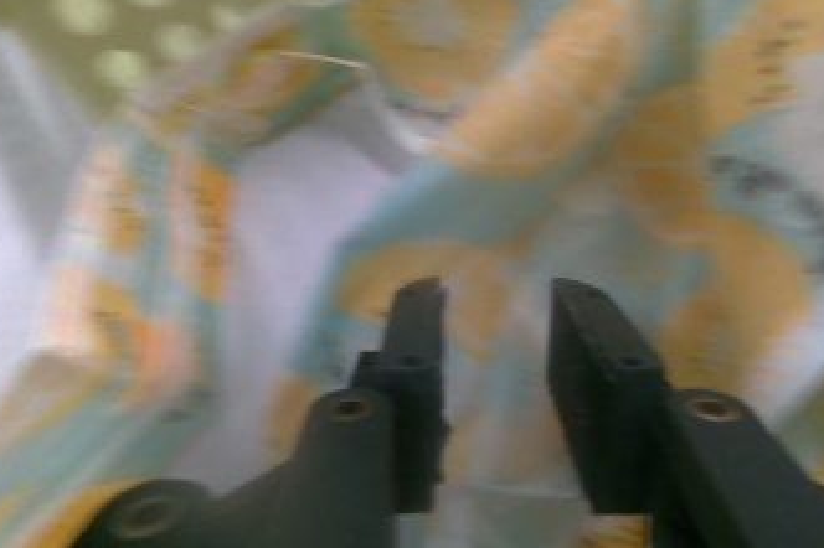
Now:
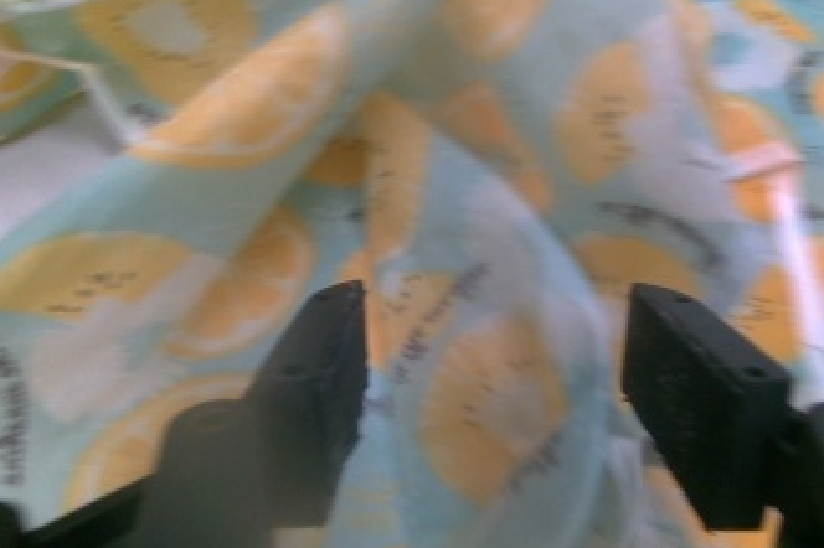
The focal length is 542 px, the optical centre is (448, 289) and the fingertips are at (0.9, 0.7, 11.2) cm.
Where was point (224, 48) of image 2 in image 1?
[481, 35]
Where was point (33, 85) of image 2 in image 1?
[299, 79]
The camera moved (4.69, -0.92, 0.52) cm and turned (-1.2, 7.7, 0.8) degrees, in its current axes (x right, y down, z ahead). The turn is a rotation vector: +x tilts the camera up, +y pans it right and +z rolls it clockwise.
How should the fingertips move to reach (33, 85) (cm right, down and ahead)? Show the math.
Same point in image 1: (299, 79)
Lens distortion: small
Corrected for the turn = (299, 79) rotated by (1.2, -7.7, -0.8) degrees = (212, 58)
Shift in x = 212 - 33 = 179 px
Pixels from centre = 212 - 448 = -236 px
Depth = (focal length · move right - pixels from centre · move ahead) / shift = (542 · 4.69 - (-236) · 0.52) / 179 = (2541.98 - (-122.72)) / 179 = 2664.7 / 179 = 14.9 cm
Right of the camera = (x - centre x) · depth / focal length = (33 - 448) · 14.9 / 542 = -11.4 cm
Down from the camera = (y - centre y) · depth / focal length = (85 - 289) · 14.9 / 542 = -5.6 cm
Offset = (right, down, depth) - fingertips = (-11.4, -5.6, 14.9) - (0.9, 0.7, 11.2) = (-12.3, -6.3, 3.7) cm
Would the fingertips close on that exact spot? no
